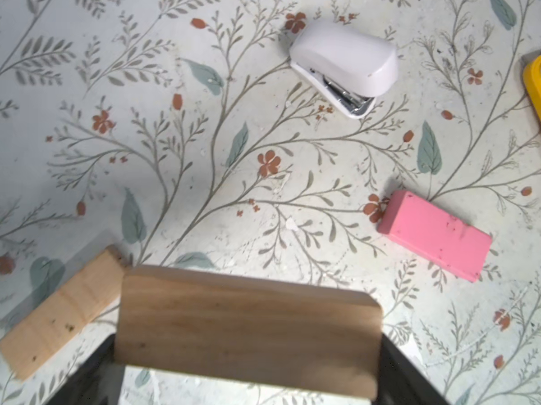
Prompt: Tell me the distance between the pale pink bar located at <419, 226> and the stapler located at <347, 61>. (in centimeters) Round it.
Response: 10cm

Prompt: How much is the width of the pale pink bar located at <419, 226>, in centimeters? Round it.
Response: 3cm

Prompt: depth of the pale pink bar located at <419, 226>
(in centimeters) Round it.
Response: 18cm

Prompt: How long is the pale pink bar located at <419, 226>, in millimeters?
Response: 64mm

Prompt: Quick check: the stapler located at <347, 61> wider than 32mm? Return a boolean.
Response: true

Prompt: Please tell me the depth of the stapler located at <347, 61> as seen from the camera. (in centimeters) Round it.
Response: 16cm

